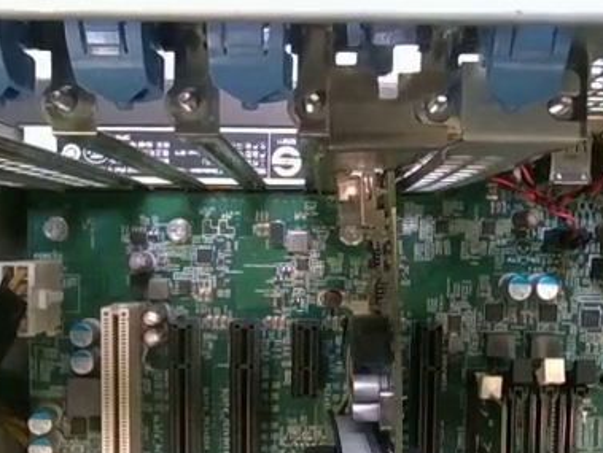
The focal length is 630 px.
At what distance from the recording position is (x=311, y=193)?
0.699ft

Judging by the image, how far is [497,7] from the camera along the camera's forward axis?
0.204 feet

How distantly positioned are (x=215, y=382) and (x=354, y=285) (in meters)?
0.058

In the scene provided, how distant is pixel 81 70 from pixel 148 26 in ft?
0.038

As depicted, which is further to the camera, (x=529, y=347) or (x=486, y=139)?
(x=529, y=347)

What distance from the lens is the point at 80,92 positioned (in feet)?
0.341

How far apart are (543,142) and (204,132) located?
56 millimetres

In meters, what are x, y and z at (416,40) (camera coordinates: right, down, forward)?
(0.018, -0.029, 0.100)

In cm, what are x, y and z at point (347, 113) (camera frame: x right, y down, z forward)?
(0.8, -1.9, 10.6)

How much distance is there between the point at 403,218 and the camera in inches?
8.40

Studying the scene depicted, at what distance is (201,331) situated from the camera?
213 mm

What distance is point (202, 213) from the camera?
0.705 ft

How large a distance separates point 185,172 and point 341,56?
0.079 meters

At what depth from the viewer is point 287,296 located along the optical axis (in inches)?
8.38

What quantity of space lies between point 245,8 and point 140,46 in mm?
33

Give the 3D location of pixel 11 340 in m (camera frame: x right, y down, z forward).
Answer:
(-0.075, 0.030, 0.161)

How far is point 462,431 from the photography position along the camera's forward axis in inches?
8.24

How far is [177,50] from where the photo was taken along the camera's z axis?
100mm

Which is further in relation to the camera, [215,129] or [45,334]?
[45,334]

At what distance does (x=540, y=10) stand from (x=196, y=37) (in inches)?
2.15
